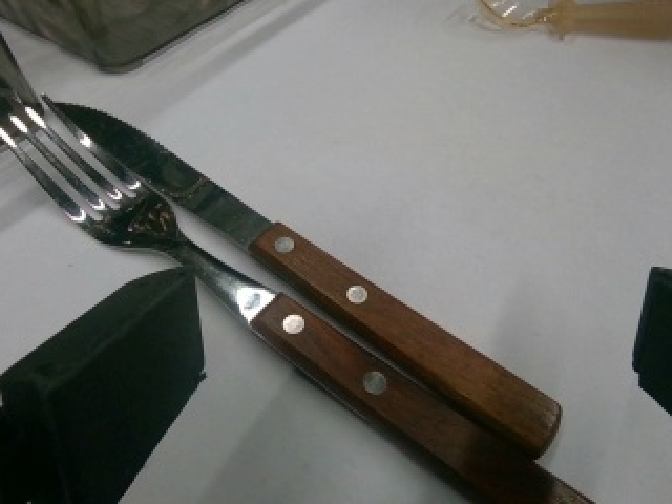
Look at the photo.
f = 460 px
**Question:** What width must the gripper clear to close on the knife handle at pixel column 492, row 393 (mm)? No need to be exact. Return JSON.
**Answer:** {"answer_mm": 14}

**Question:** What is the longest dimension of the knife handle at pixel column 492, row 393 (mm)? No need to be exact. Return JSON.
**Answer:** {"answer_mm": 97}

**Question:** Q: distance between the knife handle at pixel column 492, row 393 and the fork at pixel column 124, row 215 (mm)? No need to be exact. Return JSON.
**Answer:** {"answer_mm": 123}

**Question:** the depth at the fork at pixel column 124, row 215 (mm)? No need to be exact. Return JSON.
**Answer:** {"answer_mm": 145}

